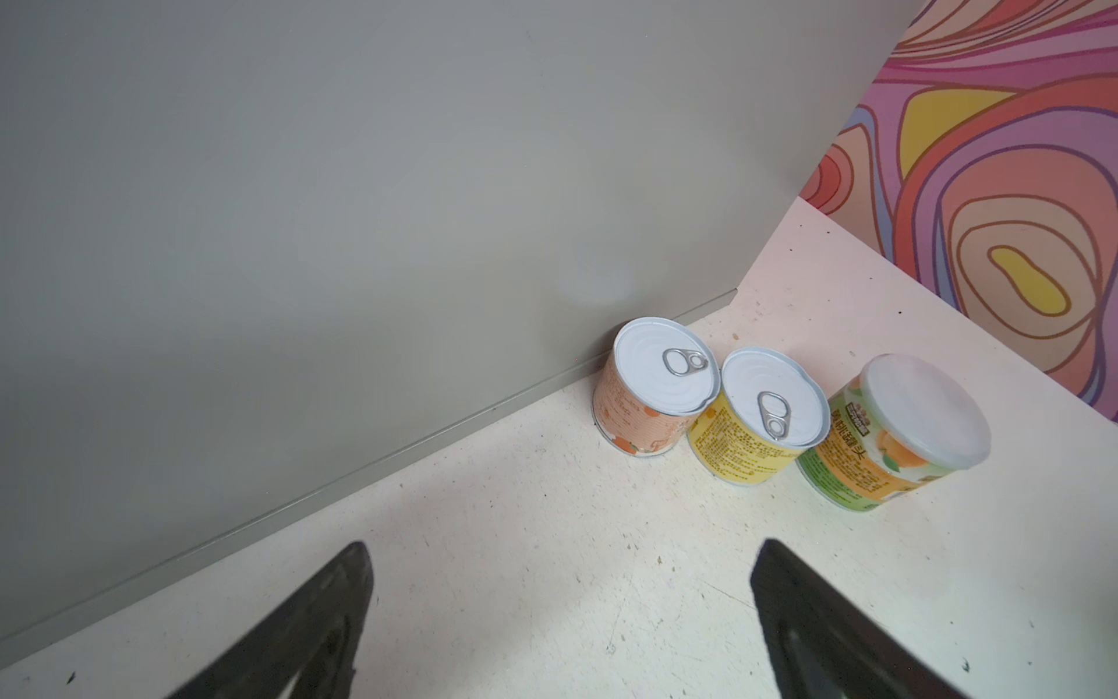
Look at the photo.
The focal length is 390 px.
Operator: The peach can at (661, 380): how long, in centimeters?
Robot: Measured end to end, the peach can at (661, 380) is approximately 9.5 centimetres.
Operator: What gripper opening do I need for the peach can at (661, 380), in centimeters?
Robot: The breadth of the peach can at (661, 380) is about 6.7 centimetres.
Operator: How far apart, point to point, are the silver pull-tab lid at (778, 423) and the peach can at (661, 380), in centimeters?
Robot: The estimated distance from the peach can at (661, 380) to the silver pull-tab lid at (778, 423) is 7.9 centimetres.
